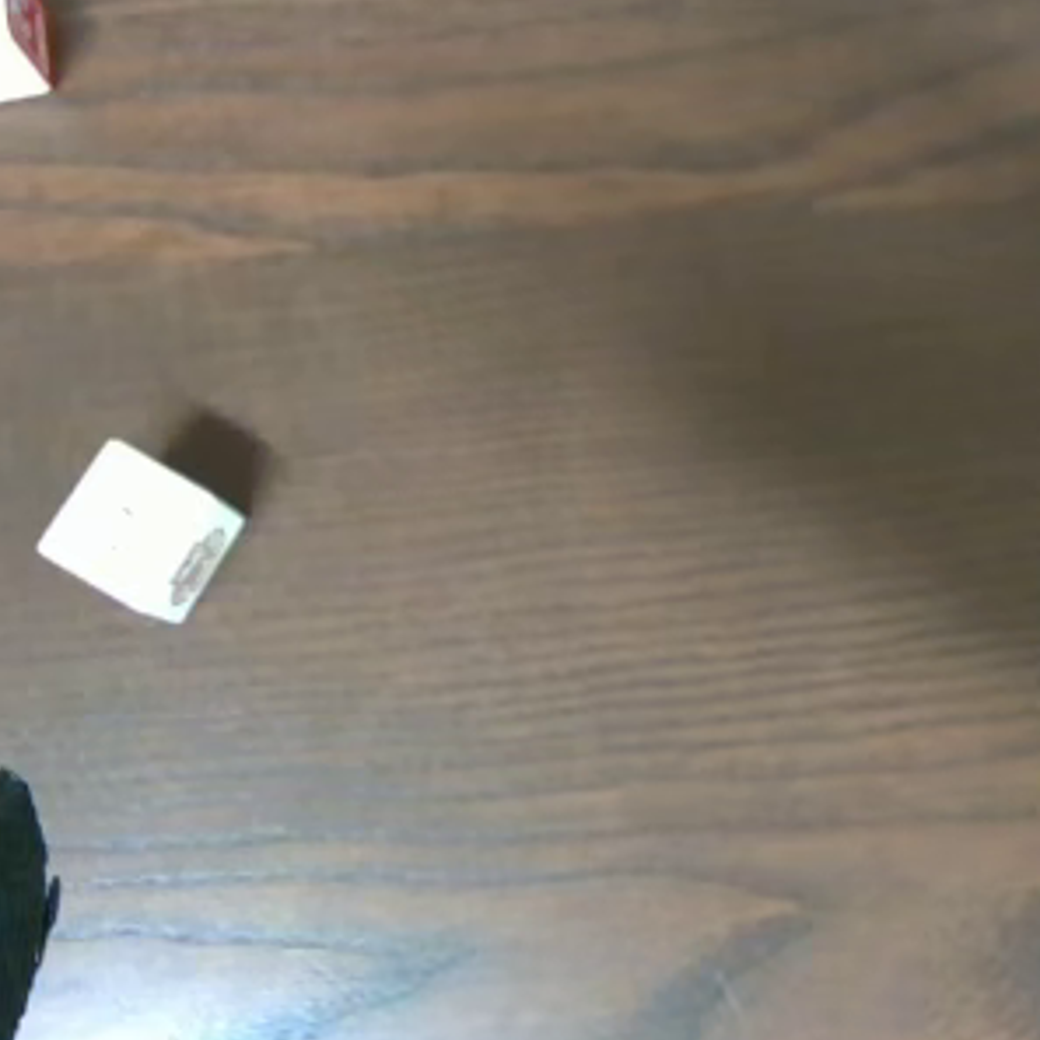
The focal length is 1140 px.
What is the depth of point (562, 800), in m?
0.273
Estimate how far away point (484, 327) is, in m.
0.303
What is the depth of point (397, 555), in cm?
28.7
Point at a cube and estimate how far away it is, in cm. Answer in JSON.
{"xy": [141, 534], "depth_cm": 25.7}
